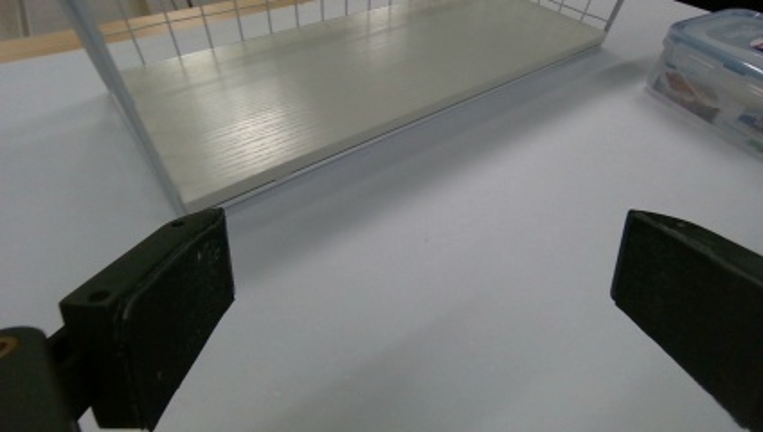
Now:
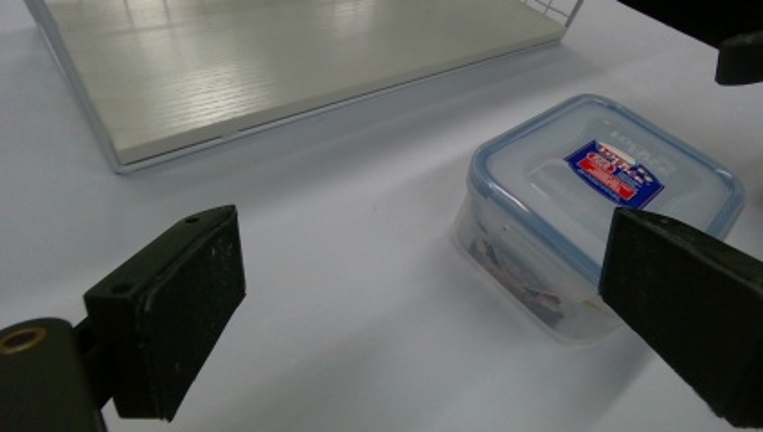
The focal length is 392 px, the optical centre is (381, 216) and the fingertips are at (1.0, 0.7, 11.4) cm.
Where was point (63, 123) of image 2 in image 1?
[135, 179]
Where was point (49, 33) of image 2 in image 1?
[121, 98]
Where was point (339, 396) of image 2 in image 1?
out of view
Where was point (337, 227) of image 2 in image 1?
[391, 260]
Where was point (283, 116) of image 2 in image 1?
[331, 154]
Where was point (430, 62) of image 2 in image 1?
[468, 85]
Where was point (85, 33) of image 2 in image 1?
[150, 94]
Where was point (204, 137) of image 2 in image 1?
[260, 182]
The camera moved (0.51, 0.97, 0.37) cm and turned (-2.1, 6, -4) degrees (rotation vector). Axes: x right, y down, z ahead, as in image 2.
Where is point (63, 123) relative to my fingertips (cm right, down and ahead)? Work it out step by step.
Same point in image 1: (135, 179)
Lens distortion: small, but the parallax is too slight for a reliable depth
Depth by eye ~ 21.0 cm
Right of the camera ~ -17.2 cm
Down from the camera ~ -5.0 cm
Offset = (right, down, depth) - fingertips = (-17.2, -5.0, 21.0) - (1.0, 0.7, 11.4) = (-18.2, -5.7, 9.6) cm
Between the fingers? no
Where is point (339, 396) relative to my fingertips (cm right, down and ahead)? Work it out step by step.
Same point in image 1: out of view, so can't triangulate
Depth by eye ~ 14.7 cm
Right of the camera = (x - centre x) * depth / focal length = (339 - 381) * 14.7 / 392 = -1.6 cm
Down from the camera = (y - centre y) * depth / focal length = (396 - 216) * 14.7 / 392 = 6.8 cm
Offset = (right, down, depth) - fingertips = (-1.6, 6.8, 14.7) - (1.0, 0.7, 11.4) = (-2.6, 6.1, 3.3) cm
Between the fingers? no
